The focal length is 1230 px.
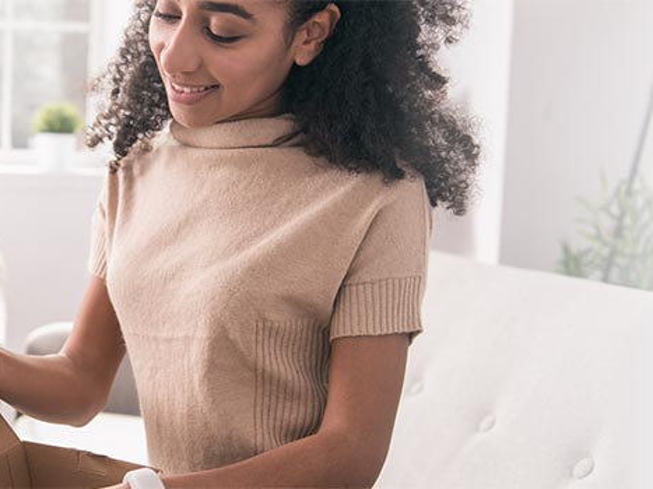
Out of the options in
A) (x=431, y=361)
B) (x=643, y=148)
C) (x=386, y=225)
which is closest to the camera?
(x=386, y=225)

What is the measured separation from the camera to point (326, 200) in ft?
3.50

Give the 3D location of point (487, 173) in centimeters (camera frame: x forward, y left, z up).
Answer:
(282, -37, 16)

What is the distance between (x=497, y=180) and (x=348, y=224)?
176 centimetres

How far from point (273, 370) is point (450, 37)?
1.20 feet

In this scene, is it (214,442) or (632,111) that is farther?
(632,111)

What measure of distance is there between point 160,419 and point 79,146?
2.89m

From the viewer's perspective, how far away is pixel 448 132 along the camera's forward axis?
117cm

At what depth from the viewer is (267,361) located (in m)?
1.08

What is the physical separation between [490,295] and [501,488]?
347 millimetres

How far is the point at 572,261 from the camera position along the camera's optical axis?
8.69 ft

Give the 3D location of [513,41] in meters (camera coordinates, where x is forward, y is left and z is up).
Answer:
(2.67, -0.41, 0.44)

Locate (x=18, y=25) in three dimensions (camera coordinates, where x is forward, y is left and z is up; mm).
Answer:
(3977, 989, 704)

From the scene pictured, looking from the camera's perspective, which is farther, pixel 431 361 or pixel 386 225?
pixel 431 361

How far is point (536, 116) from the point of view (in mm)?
2681

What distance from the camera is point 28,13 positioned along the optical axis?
3.99 m

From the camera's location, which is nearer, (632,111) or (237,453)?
(237,453)

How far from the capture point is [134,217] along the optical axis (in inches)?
46.8

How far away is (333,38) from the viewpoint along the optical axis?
1109mm

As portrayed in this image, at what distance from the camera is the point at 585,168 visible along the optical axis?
8.67 ft

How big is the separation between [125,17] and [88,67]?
1.01ft

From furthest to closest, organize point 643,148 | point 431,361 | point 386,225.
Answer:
point 643,148 → point 431,361 → point 386,225

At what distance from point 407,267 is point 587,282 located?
66 centimetres
